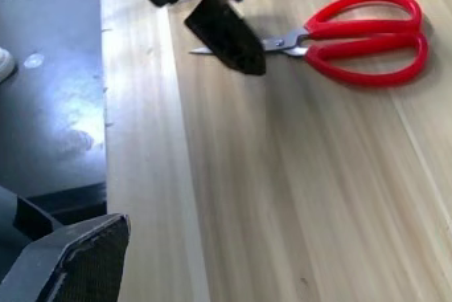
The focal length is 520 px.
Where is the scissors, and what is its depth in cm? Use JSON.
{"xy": [378, 35], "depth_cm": 35.4}
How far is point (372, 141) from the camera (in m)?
0.309
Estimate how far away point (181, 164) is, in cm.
31.7
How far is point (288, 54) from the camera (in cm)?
35.7
